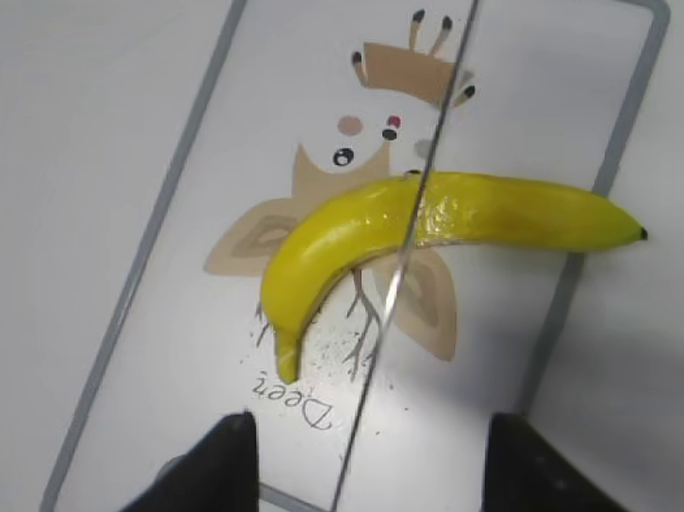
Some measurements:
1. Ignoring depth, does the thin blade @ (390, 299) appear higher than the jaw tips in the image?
yes
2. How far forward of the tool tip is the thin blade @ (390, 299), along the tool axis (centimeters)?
20.3 centimeters
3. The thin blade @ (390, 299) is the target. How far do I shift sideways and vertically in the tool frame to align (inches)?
right by 0.5 inches, down by 1.8 inches
